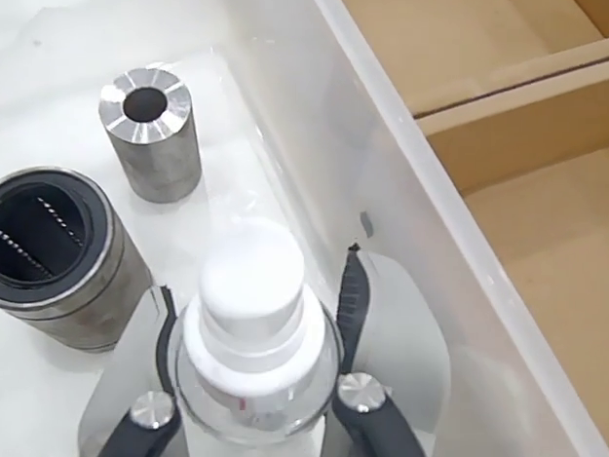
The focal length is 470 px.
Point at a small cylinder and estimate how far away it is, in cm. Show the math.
Position in the image: (143, 106)
Opposite edges: (130, 71), (184, 196)
Apparent span = √((184 - 130)² + (196 - 71)²) = 136 px
Physical span ≈ 5.8 cm
Distance = focal length × physical span / apparent span = 470 × 5.8 / 136 = 20.0 cm
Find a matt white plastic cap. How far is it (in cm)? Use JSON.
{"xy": [243, 303], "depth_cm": 8.0}
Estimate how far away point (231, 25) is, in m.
0.248
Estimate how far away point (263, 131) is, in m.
0.244
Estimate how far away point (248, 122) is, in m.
0.247
